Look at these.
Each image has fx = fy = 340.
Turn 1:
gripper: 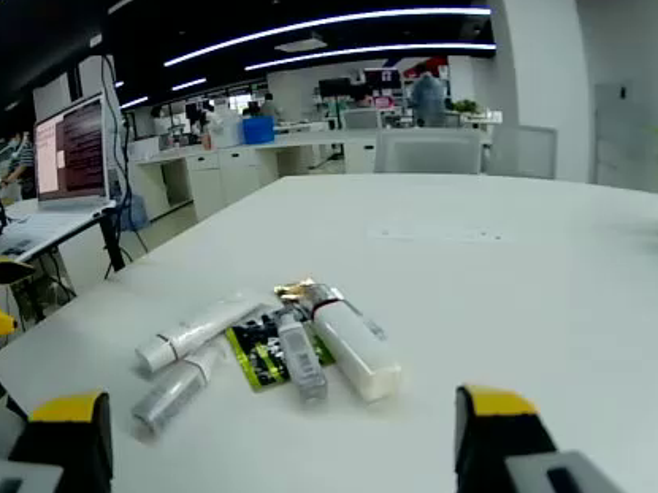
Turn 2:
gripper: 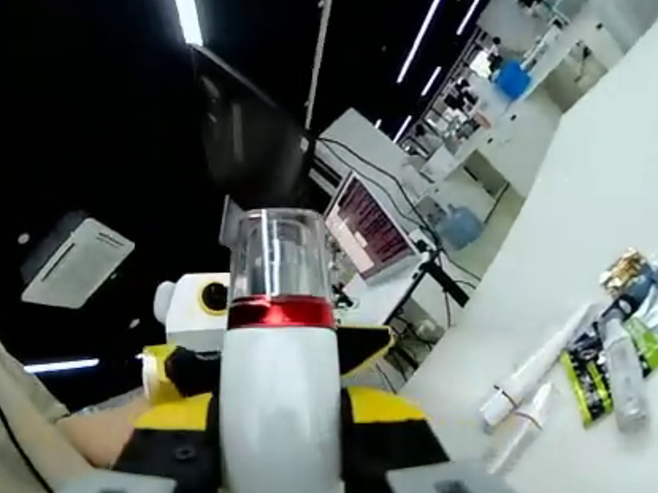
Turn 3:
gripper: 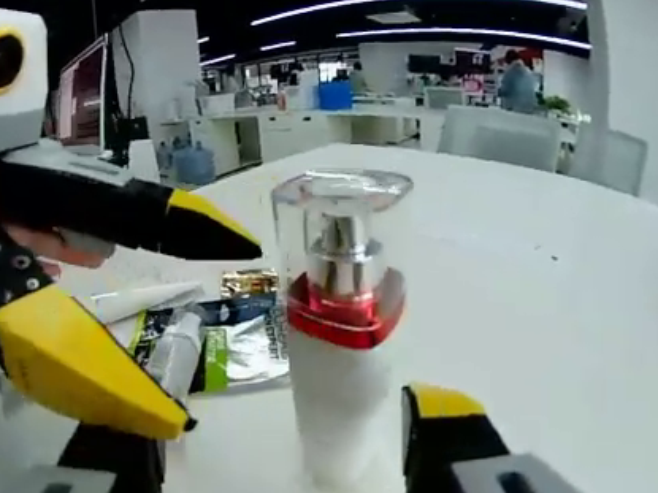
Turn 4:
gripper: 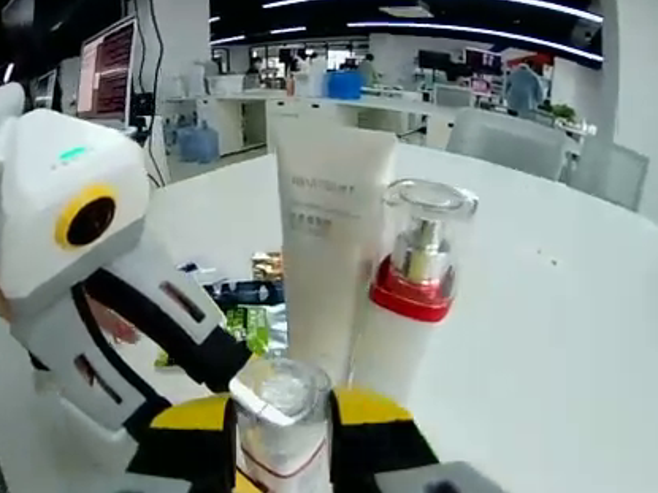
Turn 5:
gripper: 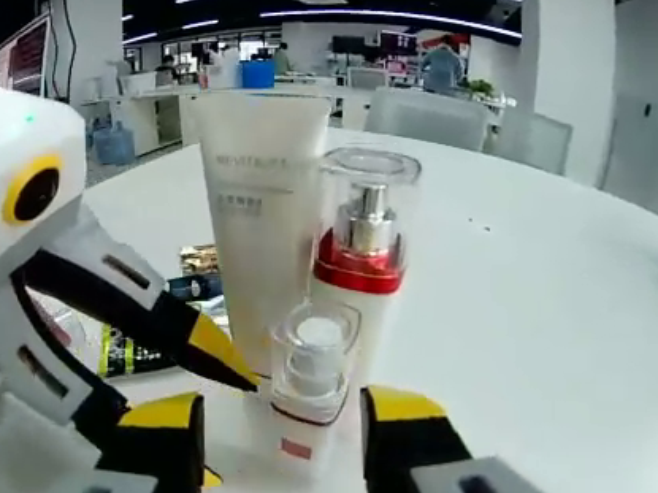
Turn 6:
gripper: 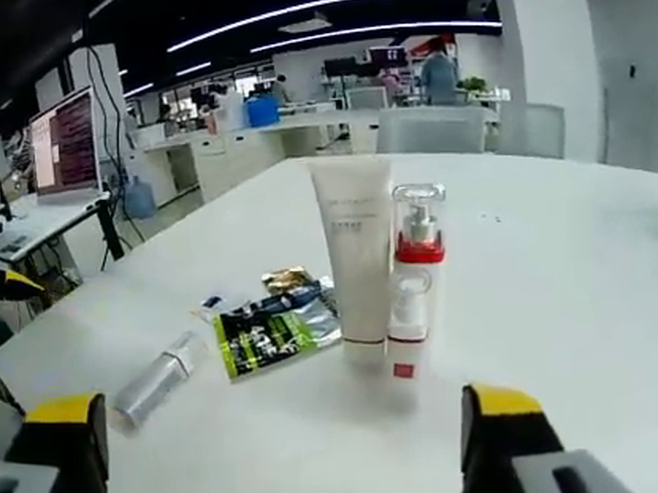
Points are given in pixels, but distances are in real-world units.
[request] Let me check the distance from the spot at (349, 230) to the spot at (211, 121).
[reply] approx. 312.9 centimetres
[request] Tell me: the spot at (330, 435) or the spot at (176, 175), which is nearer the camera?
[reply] the spot at (330, 435)
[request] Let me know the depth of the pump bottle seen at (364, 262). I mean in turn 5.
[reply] approx. 12.9 centimetres
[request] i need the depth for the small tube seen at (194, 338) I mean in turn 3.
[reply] approx. 23.4 centimetres
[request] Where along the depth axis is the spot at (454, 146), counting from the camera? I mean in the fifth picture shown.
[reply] approx. 106.2 centimetres
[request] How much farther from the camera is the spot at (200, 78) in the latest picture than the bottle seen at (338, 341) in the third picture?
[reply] 492.0 centimetres
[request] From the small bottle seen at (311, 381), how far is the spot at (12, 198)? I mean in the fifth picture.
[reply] approx. 11.6 centimetres
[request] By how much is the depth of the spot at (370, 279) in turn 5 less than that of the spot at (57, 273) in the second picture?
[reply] 196.0 centimetres
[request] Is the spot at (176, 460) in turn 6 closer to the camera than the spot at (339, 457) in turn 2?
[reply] no
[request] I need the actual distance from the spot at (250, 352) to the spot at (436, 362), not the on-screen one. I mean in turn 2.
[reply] approx. 55.3 centimetres
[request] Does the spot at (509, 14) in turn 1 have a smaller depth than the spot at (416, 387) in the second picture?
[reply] no
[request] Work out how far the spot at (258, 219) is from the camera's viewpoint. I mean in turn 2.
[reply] approx. 11.7 centimetres
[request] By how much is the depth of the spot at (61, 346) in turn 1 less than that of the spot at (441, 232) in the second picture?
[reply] 339.1 centimetres
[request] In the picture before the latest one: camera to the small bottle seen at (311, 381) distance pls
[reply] approx. 11.0 centimetres
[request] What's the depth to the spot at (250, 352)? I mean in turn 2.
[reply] approx. 9.3 centimetres
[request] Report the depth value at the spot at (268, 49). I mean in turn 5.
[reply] approx. 494.8 centimetres
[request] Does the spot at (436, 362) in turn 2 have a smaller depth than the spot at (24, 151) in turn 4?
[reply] no
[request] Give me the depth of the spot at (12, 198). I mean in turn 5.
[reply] approx. 6.5 centimetres
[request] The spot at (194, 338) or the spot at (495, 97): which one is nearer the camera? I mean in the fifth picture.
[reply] the spot at (194, 338)
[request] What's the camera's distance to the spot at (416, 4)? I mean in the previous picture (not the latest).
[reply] approx. 439.4 centimetres
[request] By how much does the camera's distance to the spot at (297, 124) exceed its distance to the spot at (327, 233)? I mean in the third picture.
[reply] approx. 261.7 centimetres
